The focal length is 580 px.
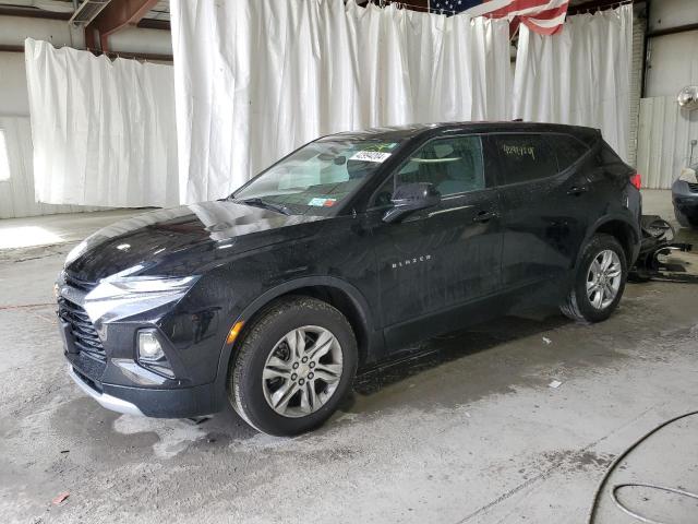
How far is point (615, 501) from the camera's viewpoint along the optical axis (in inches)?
92.7

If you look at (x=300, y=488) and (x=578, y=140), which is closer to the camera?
(x=300, y=488)

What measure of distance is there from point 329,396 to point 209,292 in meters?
0.88

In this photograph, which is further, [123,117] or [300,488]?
[123,117]

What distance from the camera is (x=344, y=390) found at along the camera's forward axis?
307cm

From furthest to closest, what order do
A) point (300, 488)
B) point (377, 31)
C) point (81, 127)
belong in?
point (81, 127) > point (377, 31) > point (300, 488)

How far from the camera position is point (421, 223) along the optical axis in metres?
3.29

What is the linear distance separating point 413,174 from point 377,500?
1829 millimetres

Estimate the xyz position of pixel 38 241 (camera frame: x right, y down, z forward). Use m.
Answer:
(-5.11, -0.33, 9.62)

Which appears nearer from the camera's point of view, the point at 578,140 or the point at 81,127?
the point at 578,140

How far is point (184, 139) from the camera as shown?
18.1ft

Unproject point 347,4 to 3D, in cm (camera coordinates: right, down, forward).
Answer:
(-2, -291, 661)

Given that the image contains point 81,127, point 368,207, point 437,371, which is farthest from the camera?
point 81,127

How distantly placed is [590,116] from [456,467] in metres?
7.96

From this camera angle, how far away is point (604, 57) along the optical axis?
29.7ft

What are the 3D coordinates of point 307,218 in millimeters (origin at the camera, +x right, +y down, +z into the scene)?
(-218, -224, 3039)

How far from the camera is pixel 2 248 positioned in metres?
9.02

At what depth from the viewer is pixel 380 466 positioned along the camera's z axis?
2684 mm

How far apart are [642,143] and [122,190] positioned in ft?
42.5

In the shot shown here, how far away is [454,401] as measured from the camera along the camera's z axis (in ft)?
10.9

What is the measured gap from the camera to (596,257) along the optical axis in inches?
172

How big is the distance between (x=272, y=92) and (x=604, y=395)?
171 inches

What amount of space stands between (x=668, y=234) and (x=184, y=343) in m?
6.72
